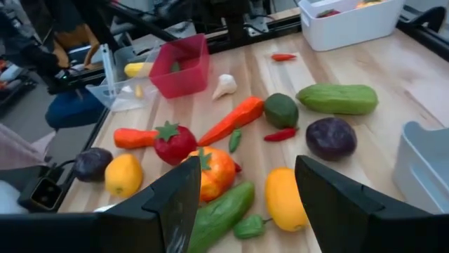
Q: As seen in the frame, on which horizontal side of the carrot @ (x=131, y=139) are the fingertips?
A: right
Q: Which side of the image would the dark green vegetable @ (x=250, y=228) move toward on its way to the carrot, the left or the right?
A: left
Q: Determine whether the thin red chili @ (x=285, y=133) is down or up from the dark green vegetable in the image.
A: up
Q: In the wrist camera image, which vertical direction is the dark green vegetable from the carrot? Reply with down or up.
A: down
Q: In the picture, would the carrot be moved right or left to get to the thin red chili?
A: right
